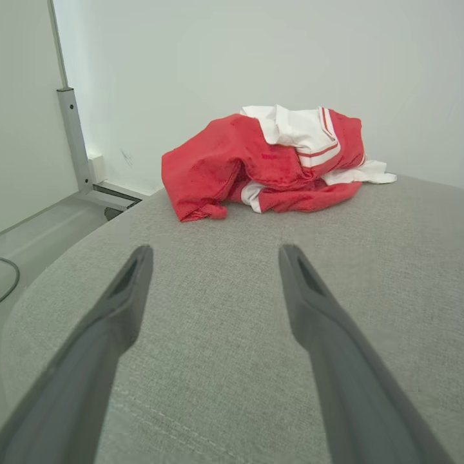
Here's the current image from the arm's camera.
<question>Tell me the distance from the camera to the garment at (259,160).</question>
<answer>Approximately 13.8 inches.</answer>
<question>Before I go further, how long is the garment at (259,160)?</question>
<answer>I make the garment at (259,160) about 10.5 inches.</answer>
